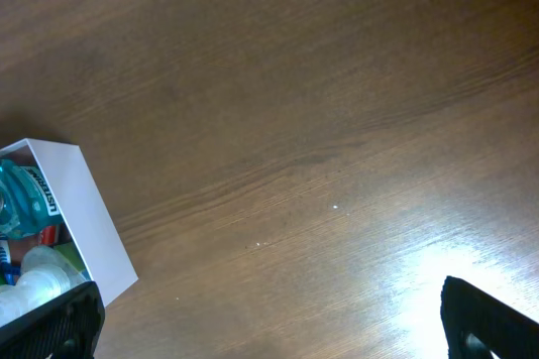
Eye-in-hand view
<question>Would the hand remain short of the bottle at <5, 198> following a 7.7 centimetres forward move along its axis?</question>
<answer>Yep</answer>
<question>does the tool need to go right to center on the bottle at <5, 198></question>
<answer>Nope</answer>
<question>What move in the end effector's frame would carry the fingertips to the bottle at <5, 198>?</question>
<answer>22.5 centimetres left, 6.1 centimetres down, 18.0 centimetres forward</answer>
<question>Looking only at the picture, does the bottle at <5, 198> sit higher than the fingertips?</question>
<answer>Yep</answer>
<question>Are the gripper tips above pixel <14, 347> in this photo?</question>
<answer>Yep</answer>
